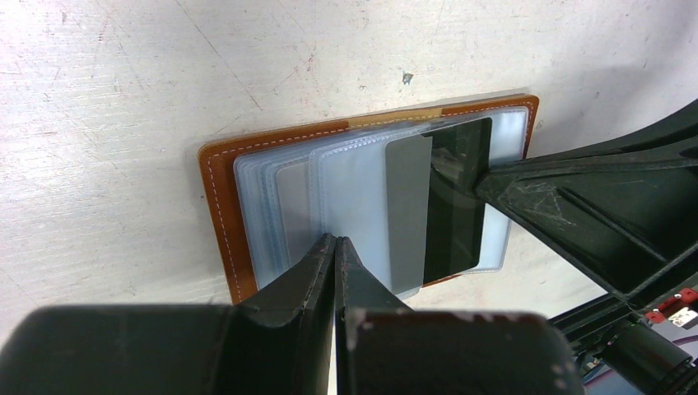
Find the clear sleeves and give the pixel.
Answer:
[354, 189]

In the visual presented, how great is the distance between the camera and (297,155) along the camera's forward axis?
5.16 inches

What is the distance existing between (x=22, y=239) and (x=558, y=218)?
20.7 centimetres

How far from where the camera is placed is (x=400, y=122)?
15.1 centimetres

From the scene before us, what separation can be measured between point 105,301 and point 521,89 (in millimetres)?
207

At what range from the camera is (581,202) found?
0.156 m

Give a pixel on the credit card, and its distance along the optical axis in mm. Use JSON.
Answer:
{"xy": [458, 206], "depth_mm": 176}

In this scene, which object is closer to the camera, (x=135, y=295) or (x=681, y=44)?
(x=135, y=295)

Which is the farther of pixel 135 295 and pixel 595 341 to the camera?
pixel 595 341

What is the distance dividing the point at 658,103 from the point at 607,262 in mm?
149

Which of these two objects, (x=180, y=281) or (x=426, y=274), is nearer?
(x=180, y=281)

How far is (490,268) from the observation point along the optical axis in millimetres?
210

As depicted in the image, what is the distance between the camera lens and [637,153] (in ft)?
0.479

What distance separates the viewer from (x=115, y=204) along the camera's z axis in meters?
0.121

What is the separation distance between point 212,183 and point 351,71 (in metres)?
0.066

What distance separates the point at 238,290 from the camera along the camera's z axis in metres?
0.153

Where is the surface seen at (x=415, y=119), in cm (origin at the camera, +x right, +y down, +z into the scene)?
(2.9, -3.5, 15.3)

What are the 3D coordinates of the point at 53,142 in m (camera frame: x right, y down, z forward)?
(-0.088, -0.018, 0.105)

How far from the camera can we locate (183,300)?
15.1 centimetres
